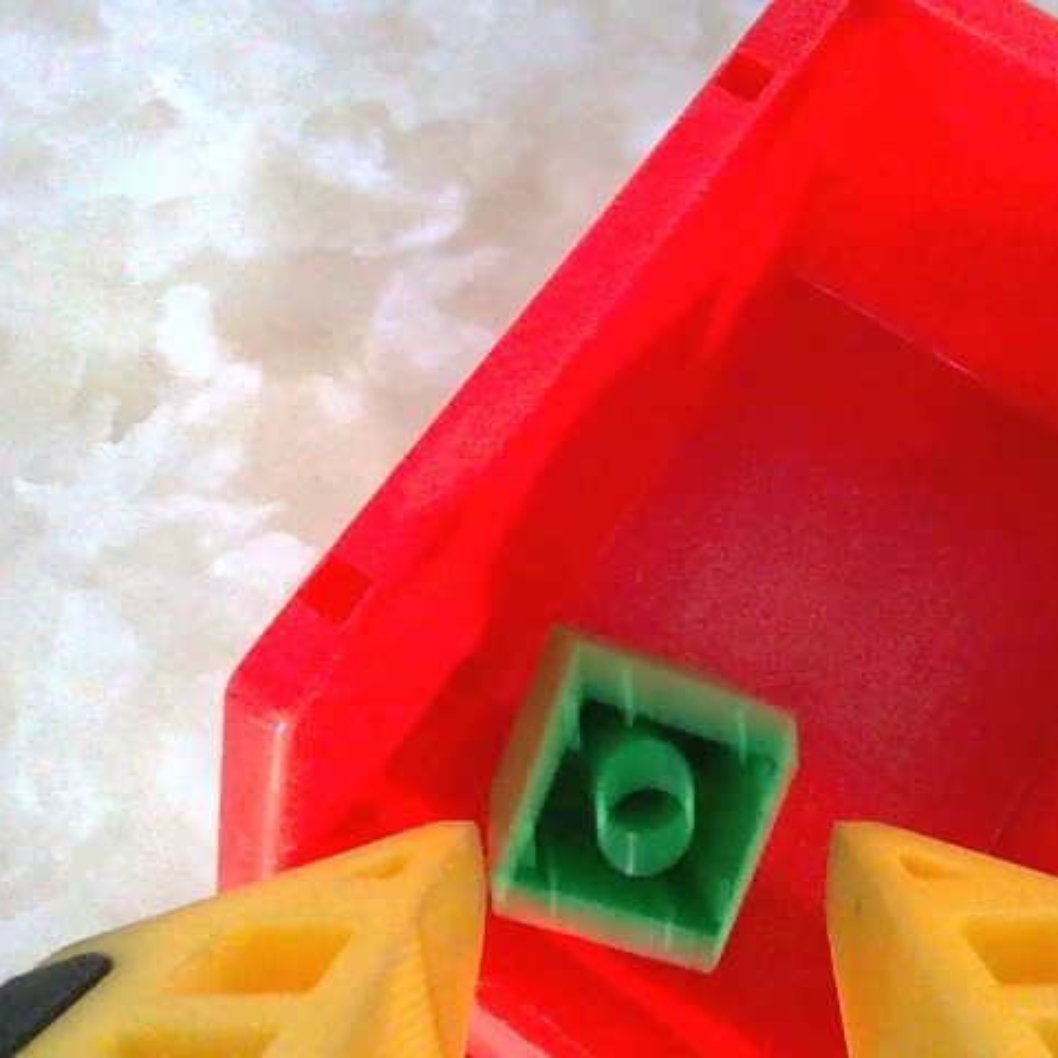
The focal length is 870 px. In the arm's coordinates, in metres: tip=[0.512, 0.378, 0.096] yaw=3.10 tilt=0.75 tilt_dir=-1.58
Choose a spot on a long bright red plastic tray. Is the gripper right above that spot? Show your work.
Long bright red plastic tray: at (922, 417)
Going straight down, the gripper lands at: (662, 840)
Gap right in the image ≈ 0.057 m
Gap up in the image ≈ 0.087 m
Image right, in the arm's axes = (cos(yaw), sin(yaw)) = (cos(3.10), sin(3.10)) = (-0.999, 0.042)
Image up, in the arm's axes = (-sin(yaw), cos(yaw)) = (-0.042, -0.999)
Move = gap right * image right + gap up * image up = 0.057 * (-0.999, 0.042) + 0.087 * (-0.042, -0.999) = (-0.061, -0.085) m
Target = tip + move = (0.512, 0.378) + (-0.061, -0.085) = (0.451, 0.293) m
Length of the move = sqrt((-0.061)^2 + (-0.085)^2) = 0.105 m
Lined up (within 0.02 m)? 0.105 >= 0.02, so no
